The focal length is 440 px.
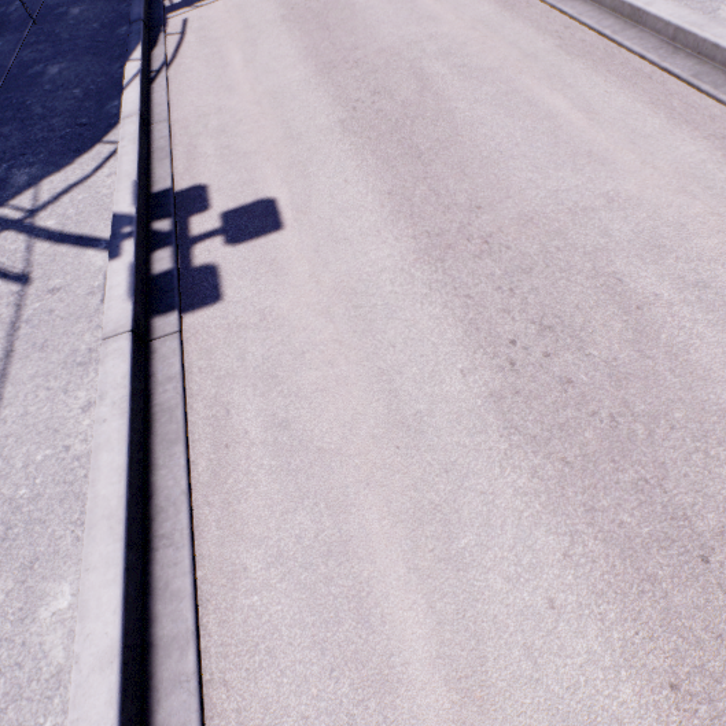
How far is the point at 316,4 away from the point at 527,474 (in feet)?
35.0

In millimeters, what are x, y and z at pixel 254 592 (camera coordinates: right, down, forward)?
(-772, 1626, 3039)

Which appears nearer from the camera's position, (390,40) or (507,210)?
(507,210)

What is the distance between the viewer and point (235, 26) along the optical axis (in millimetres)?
9601

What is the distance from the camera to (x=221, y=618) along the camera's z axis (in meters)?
2.97

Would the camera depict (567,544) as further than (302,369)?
No

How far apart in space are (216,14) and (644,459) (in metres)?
12.6

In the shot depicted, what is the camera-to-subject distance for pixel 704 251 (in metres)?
4.11

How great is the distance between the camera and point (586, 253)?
4.32 metres

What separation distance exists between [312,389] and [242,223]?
277 cm

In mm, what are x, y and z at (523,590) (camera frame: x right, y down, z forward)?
(1017, 1455, 2809)

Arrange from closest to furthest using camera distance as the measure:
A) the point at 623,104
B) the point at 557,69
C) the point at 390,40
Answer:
the point at 623,104, the point at 557,69, the point at 390,40

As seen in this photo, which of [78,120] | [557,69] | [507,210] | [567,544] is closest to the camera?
[567,544]

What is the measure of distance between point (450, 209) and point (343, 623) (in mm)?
4209

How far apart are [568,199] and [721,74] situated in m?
2.73

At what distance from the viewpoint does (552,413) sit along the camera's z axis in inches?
136

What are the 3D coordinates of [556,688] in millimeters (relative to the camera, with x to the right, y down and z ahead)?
(1100, 1861, 2513)

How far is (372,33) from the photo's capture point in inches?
319

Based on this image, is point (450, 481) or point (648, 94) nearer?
point (450, 481)

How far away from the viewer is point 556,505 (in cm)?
307

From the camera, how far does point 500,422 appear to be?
11.4 feet

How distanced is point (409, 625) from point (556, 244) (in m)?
3.66

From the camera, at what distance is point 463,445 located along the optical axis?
3.42 meters
